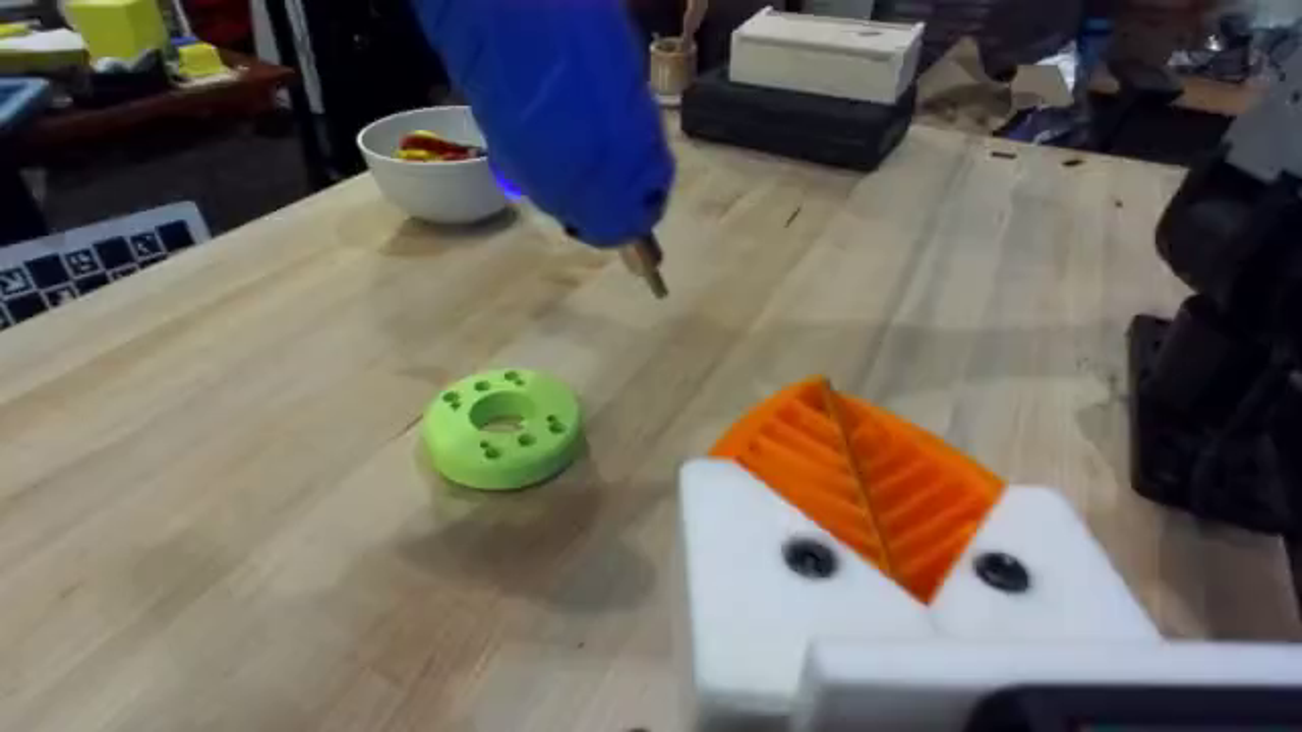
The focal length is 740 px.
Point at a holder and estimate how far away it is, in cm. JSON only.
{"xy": [503, 428], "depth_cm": 43.3}
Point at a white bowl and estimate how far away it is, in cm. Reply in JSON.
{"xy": [436, 171], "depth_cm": 58.7}
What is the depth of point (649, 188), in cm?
19.3
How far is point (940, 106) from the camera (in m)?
0.99
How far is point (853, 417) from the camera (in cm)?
15.4
